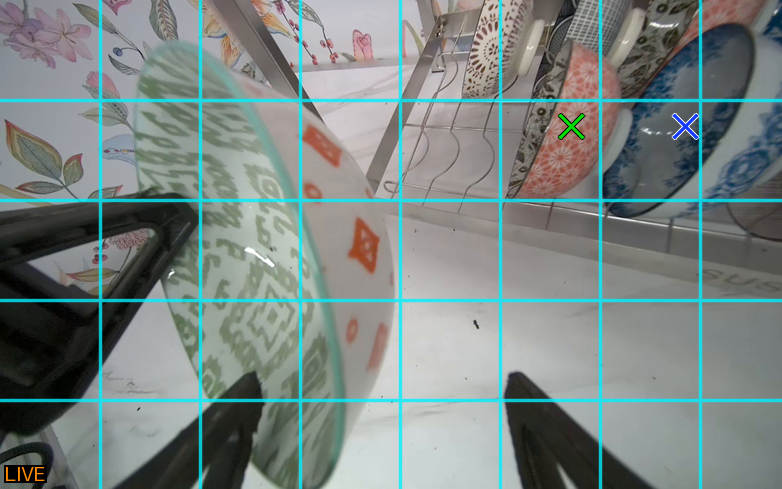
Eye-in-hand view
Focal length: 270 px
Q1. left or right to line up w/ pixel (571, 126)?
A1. right

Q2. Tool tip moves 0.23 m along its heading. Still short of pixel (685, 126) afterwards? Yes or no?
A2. no

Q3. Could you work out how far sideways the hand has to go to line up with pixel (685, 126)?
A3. right 0.243 m

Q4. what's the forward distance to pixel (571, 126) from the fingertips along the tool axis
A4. 0.122 m

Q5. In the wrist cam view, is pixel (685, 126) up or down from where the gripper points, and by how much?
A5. up 0.060 m

